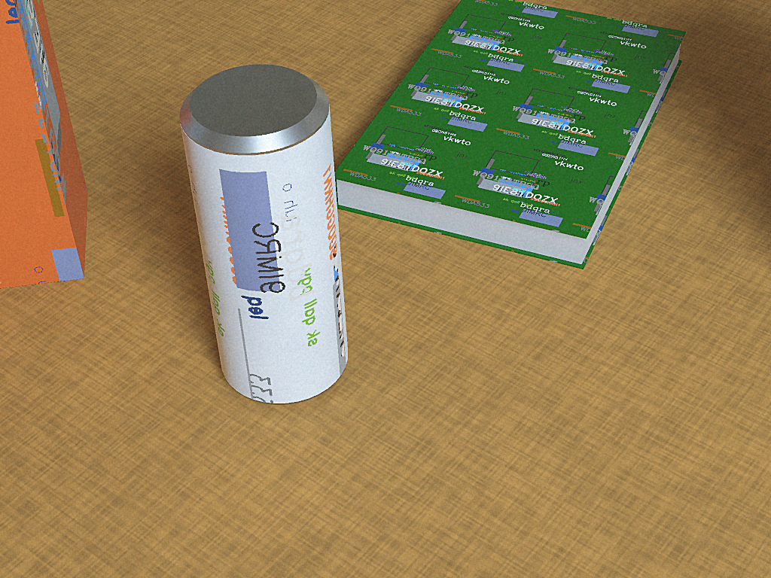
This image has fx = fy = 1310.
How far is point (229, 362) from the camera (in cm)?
52.6
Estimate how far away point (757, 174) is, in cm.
63.6
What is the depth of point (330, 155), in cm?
47.1
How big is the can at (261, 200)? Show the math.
True size: about 13.8 cm
Endpoints: (250, 64), (279, 404)
Apparent size = sqrt((279 - 250)^2 + (404 - 64)^2) = 341 px
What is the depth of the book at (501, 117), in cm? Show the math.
True size: about 12.7 cm
Endpoints: (393, 91), (638, 151)
Apparent size = sqrt((638 - 393)^2 + (151 - 91)^2) = 252 px
Distance from the camera = focal length * true size / apparent size = 1310 * 12.7 / 252 = 66.0 cm
